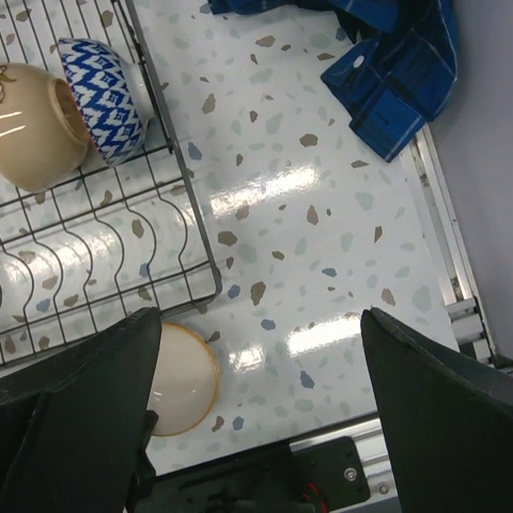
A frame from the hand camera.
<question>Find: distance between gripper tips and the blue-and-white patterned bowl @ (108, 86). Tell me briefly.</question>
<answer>11.0 in, roughly.</answer>
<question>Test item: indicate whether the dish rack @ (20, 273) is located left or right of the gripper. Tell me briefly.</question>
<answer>The dish rack @ (20, 273)? left.</answer>
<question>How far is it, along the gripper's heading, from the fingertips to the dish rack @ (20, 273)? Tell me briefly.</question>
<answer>Around 8.1 in to go.</answer>
